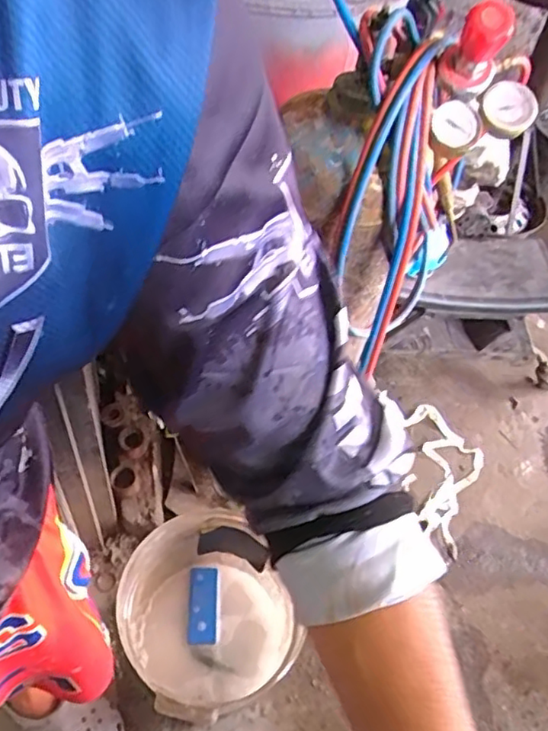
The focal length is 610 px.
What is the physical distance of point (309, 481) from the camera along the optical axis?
307 millimetres

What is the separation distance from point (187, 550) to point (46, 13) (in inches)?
45.05

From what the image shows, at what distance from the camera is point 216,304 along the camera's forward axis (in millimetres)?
250

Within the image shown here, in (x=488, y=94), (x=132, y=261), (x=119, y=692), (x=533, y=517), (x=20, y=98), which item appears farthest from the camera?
(x=533, y=517)

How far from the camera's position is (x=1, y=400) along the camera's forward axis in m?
0.229

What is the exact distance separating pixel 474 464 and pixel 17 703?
3.906 feet

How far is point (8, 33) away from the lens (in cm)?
16.2

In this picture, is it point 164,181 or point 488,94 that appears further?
point 488,94

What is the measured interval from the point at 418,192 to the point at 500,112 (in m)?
0.141

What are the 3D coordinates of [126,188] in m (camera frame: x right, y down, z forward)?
(-0.049, -0.059, 0.202)

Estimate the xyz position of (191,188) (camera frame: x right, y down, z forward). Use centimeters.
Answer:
(-2.9, -6.2, 21.3)

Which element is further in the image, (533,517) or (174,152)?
(533,517)

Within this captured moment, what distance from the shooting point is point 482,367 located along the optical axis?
175.4 centimetres

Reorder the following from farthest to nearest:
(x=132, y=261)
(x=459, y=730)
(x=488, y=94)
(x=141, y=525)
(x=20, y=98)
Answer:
(x=141, y=525), (x=488, y=94), (x=459, y=730), (x=132, y=261), (x=20, y=98)

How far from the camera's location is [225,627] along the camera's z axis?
3.871 ft

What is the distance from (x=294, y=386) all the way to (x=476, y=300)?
1.379 meters

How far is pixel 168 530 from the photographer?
1.081 m

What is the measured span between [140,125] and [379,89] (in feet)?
2.213

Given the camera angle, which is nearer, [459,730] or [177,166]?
[177,166]

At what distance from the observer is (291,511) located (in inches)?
12.81

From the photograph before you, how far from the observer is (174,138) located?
0.642 ft

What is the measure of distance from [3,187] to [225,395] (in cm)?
13.7

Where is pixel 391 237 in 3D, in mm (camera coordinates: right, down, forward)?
(170, -185, 889)
